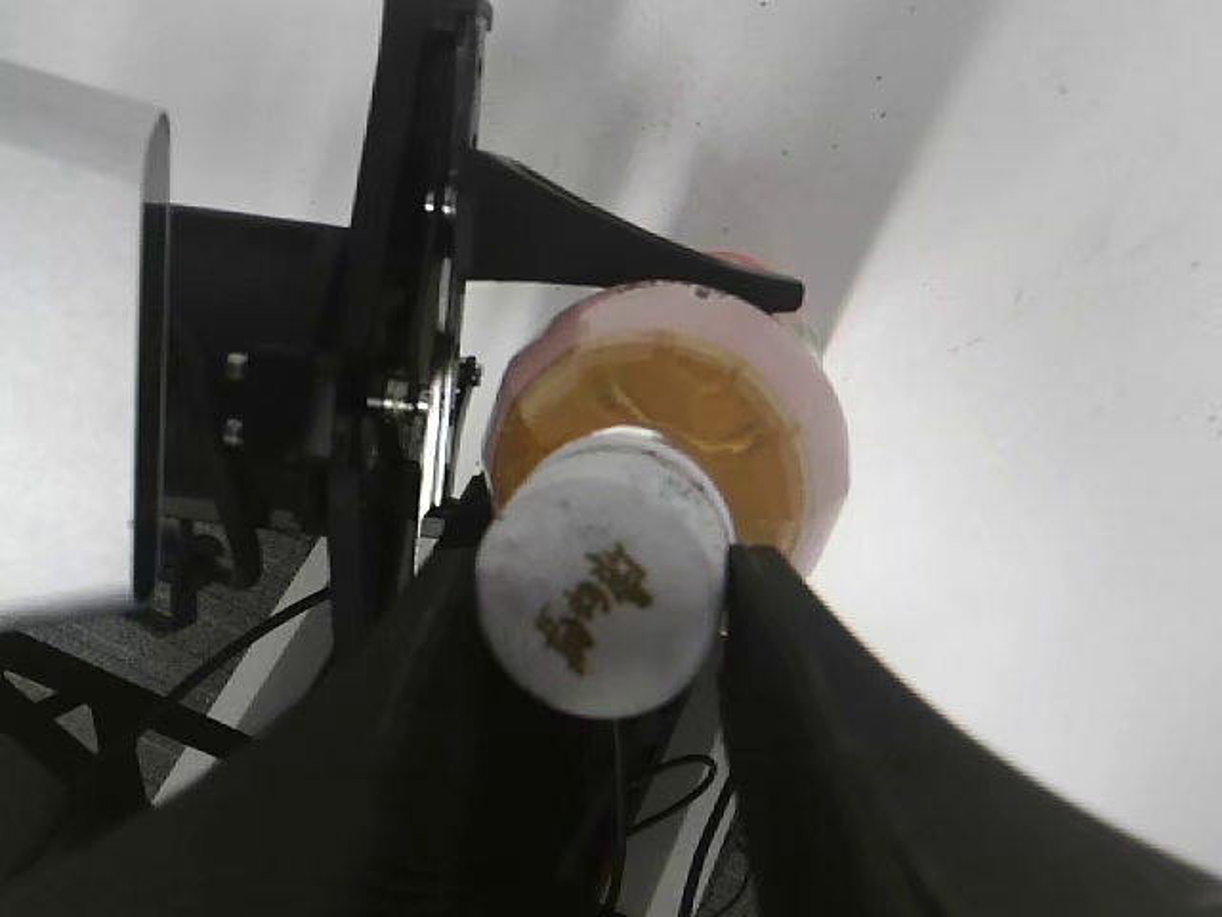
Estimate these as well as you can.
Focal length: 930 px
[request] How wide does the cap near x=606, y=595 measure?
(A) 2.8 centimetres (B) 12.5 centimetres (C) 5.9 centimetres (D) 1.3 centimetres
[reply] (A) 2.8 centimetres
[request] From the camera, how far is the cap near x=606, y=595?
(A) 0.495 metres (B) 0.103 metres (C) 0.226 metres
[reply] (B) 0.103 metres
